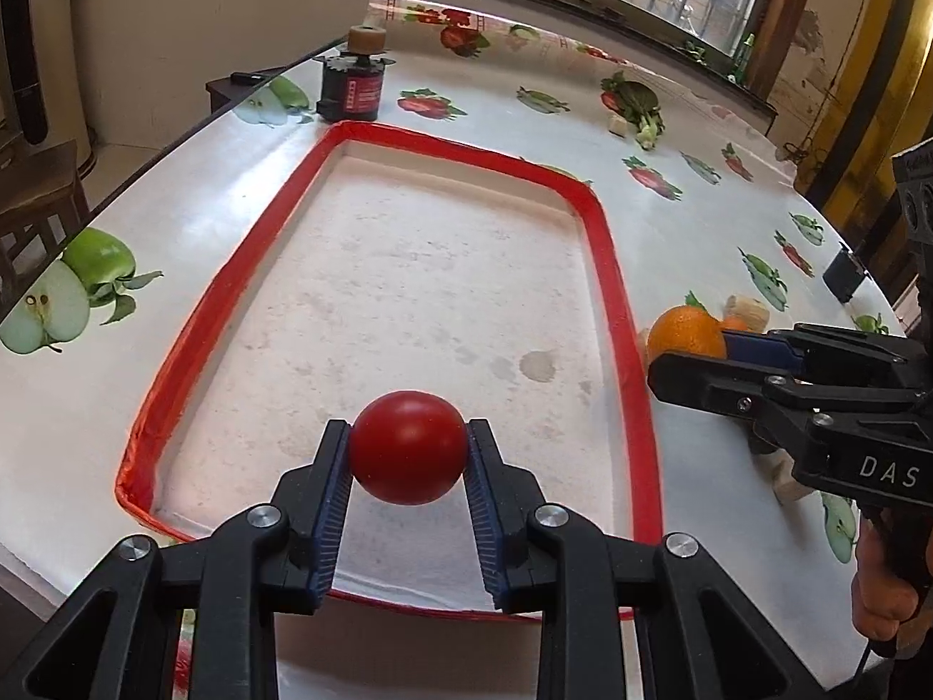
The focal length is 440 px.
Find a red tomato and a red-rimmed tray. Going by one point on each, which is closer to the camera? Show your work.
Red tomato: at (410, 438), depth ≈ 10.2 cm
Red-rimmed tray: at (168, 422), depth ≈ 15.2 cm
Depths: 10.2 < 15.2
Answer: red tomato
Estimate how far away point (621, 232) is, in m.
0.334
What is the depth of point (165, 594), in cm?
6.3
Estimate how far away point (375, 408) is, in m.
0.110
